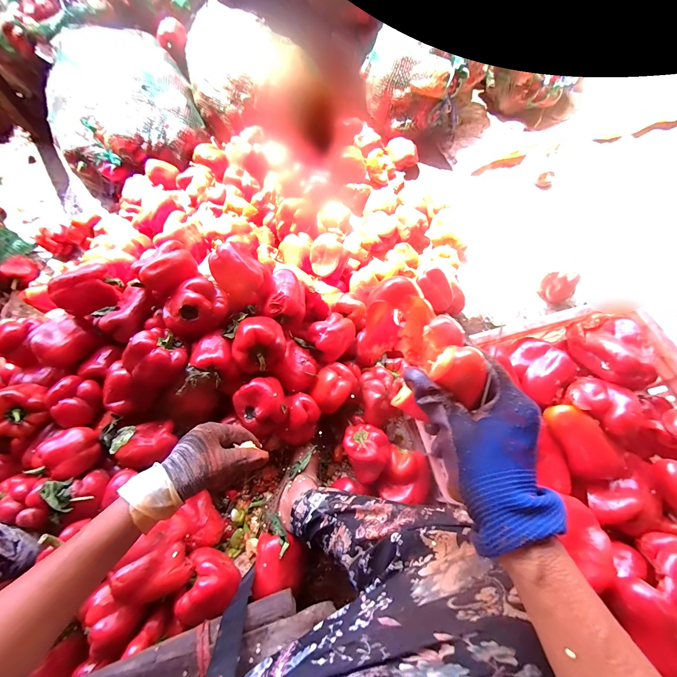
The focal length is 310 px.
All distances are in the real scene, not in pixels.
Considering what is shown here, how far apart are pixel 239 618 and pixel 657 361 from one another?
0.67 meters

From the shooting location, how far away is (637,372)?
405 millimetres

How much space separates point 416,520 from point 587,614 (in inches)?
7.86

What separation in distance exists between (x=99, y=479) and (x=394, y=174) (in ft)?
3.55

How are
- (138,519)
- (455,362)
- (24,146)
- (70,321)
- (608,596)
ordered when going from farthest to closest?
(24,146), (70,321), (608,596), (138,519), (455,362)

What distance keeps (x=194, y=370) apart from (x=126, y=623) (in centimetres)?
37.7

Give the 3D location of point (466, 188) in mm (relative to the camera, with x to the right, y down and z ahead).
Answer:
(404, -476, 976)

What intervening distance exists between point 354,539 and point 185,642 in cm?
24.0

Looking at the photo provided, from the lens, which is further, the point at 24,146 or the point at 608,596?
the point at 24,146

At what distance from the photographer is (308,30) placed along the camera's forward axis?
1058 mm

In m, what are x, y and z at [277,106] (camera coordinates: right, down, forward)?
(-0.207, -0.787, 1.047)

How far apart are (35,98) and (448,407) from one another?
1768 millimetres

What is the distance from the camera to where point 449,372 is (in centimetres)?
22.8

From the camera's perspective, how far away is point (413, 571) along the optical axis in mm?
302

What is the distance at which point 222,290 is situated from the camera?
22.39 inches

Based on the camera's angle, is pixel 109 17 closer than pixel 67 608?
No

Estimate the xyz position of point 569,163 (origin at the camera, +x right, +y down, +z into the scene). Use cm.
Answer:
(76.3, -57.9, 101.9)

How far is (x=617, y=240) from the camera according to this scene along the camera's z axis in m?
0.89

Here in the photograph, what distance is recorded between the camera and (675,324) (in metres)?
0.78

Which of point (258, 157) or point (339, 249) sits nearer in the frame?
point (339, 249)

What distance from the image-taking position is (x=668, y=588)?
0.32m

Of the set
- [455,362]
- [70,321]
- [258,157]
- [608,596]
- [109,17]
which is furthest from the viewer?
[109,17]

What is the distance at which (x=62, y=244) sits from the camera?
84.4cm
